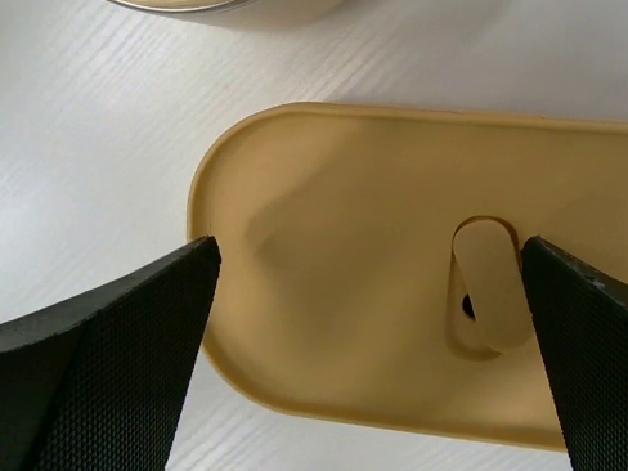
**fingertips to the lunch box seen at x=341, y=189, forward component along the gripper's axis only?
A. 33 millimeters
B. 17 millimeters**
B.

